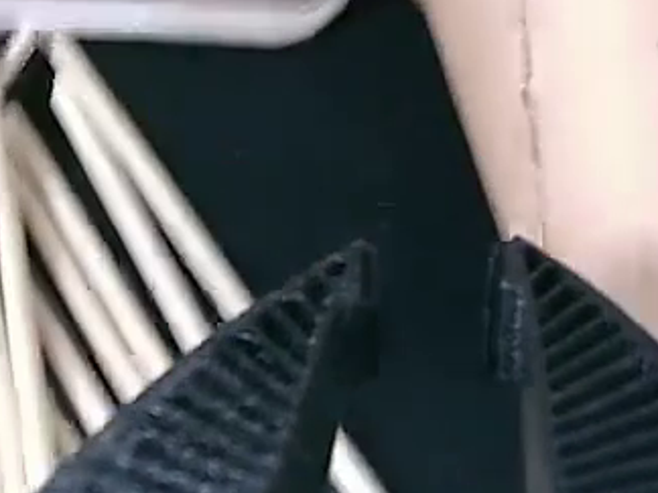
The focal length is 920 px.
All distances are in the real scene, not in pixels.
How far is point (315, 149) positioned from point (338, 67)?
2.0 cm

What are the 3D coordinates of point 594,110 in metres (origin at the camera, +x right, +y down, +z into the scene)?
(0.045, -0.023, 0.153)

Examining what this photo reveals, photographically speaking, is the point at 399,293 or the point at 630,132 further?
the point at 399,293

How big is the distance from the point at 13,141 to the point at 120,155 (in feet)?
0.087

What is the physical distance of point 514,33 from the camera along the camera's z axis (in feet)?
0.525

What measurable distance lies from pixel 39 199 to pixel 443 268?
95 millimetres

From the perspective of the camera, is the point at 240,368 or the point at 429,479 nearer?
the point at 240,368

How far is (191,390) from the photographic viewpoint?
0.108 m

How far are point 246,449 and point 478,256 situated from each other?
0.106 meters

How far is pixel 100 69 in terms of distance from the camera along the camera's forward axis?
0.226 metres

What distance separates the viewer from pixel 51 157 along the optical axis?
22.3 cm

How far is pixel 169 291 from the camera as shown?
0.692 feet

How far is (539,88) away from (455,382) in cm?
6.7

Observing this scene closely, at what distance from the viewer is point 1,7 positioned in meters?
0.232

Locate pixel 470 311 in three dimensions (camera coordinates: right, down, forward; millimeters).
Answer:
(30, 14, 196)

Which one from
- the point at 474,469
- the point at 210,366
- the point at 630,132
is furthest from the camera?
the point at 474,469

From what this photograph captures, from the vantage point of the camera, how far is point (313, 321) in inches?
4.81

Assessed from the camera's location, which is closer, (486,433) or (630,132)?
(630,132)

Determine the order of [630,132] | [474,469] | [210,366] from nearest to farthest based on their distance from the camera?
[210,366] → [630,132] → [474,469]

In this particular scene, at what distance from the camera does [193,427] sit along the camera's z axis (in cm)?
10.4

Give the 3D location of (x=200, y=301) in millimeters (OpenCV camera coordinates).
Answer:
(-28, 12, 212)

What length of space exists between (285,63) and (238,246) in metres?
0.044

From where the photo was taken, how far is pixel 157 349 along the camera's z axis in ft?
0.687
